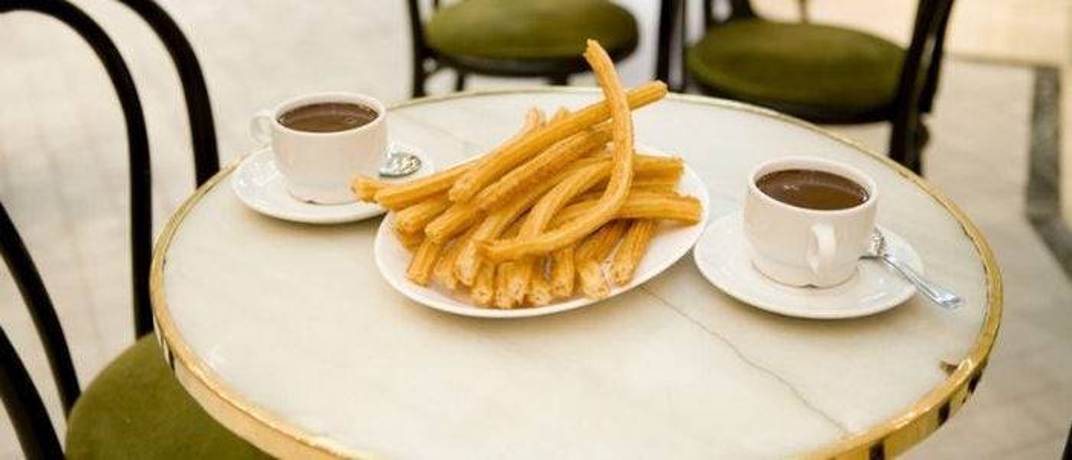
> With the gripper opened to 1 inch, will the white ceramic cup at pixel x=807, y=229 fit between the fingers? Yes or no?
No.
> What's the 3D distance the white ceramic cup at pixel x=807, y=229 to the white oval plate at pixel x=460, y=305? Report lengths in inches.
About 9.8 inches.
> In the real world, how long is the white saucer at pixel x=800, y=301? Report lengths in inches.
About 6.3 inches.
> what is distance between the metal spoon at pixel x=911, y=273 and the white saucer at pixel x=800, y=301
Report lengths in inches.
About 3.7 inches.
